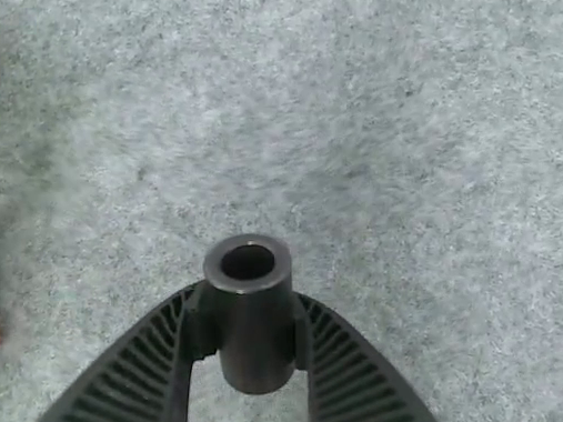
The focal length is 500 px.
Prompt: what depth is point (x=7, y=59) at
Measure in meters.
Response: roughly 0.29 meters

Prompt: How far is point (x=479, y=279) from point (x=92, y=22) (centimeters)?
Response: roughly 26 centimeters

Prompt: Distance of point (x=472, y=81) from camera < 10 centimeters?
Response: no

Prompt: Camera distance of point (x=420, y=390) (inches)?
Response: roughly 9 inches

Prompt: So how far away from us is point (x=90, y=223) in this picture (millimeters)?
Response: roughly 259 millimeters

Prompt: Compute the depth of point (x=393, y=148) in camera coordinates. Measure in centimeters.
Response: roughly 26 centimeters

